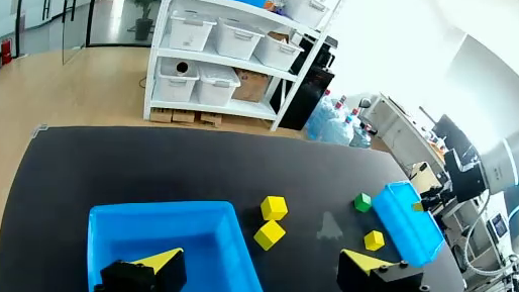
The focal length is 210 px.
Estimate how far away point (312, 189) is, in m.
0.443
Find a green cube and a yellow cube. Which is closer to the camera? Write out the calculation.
Green cube: at (362, 201), depth ≈ 44.5 cm
Yellow cube: at (270, 231), depth ≈ 30.0 cm
Depths: 30.0 < 44.5
Closer to the camera: yellow cube
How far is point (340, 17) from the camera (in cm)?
173.9
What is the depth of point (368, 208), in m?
0.457
